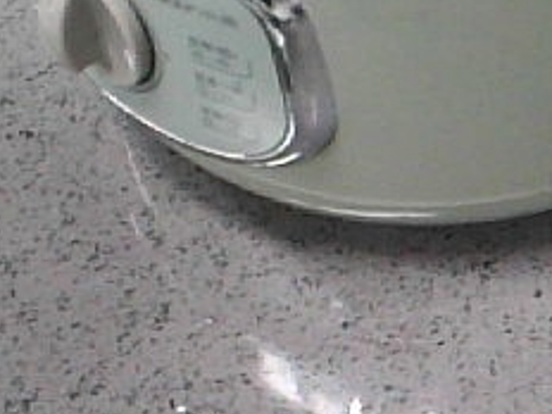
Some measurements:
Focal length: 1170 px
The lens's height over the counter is 0.298 meters.
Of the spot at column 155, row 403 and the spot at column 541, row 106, the spot at column 541, row 106 is higher.
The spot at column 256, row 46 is 0.100 meters above the counter.
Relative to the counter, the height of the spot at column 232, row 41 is 0.100 meters.
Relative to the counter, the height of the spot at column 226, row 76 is 0.089 meters.
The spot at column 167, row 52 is 0.090 meters above the counter.
